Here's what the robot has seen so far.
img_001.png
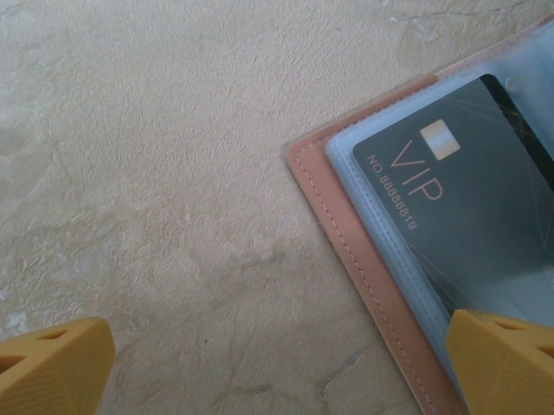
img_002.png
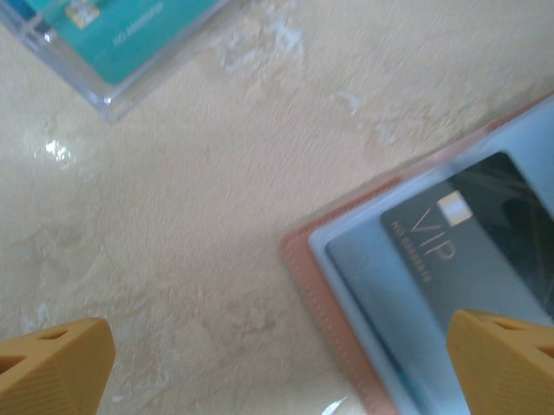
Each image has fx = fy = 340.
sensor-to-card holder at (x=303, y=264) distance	142 millimeters
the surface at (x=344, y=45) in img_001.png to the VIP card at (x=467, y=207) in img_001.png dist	69 millimeters
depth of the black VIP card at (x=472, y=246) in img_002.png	129 millimeters
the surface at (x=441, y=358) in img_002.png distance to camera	123 millimeters
